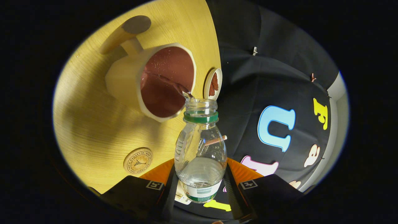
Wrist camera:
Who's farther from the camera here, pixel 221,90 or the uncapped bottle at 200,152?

Of the two, pixel 221,90 and the uncapped bottle at 200,152, the farther is pixel 221,90.

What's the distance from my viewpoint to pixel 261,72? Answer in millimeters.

The range from the camera to pixel 261,72 is 688 mm.

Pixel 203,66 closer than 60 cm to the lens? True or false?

True

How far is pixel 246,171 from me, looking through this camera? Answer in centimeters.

From the viewpoint of this photo, pixel 246,171 is 9 cm away.

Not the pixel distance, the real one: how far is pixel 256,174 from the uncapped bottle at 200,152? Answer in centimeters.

The distance of pixel 256,174 from the uncapped bottle at 200,152 is about 7 cm.

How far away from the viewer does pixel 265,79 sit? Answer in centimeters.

In this image, the depth of pixel 265,79 is roughly 66 cm.

